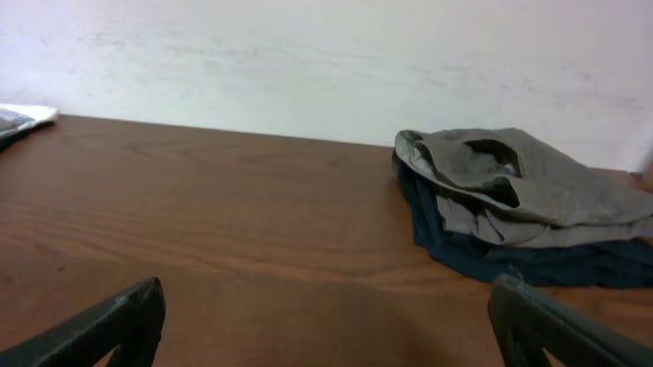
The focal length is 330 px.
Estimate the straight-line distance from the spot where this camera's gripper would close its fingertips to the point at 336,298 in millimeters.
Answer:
227

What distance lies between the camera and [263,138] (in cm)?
60.9

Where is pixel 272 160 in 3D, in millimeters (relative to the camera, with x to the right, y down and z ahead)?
(-82, -35, 540)

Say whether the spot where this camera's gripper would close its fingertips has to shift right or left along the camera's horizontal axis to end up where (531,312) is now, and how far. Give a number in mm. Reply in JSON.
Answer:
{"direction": "right", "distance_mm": 49}

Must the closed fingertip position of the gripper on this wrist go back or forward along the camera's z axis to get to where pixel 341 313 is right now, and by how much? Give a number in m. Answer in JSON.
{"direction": "forward", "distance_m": 0.200}

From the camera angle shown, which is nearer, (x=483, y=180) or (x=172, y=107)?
(x=483, y=180)

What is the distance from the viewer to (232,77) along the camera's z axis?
0.577 metres

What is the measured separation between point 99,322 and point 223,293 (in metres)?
0.249

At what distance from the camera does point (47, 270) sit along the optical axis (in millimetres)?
309

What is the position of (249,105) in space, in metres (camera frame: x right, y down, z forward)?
(-0.134, -0.139, 0.601)

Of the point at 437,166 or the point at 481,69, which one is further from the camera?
the point at 481,69

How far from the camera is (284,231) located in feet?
1.264

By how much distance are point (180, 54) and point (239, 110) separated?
0.134m

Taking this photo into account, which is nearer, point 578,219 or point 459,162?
point 578,219

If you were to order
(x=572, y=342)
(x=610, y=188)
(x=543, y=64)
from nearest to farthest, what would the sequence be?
(x=572, y=342)
(x=610, y=188)
(x=543, y=64)

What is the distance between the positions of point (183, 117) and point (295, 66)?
0.237 meters

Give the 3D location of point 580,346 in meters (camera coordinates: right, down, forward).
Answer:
(0.050, 0.032, 0.063)

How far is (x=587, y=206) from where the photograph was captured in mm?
332

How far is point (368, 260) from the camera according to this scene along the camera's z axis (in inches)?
14.03

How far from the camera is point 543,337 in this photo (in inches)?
2.89

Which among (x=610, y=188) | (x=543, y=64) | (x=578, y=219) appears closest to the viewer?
(x=578, y=219)

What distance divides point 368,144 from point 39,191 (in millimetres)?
499

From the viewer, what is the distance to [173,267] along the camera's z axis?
32.5 centimetres

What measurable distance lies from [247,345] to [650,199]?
43.3 centimetres

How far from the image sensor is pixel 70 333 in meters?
0.063

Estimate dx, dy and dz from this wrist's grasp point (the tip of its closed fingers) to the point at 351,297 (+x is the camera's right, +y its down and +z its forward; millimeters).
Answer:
(27, 74, 217)

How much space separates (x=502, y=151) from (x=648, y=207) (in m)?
0.161
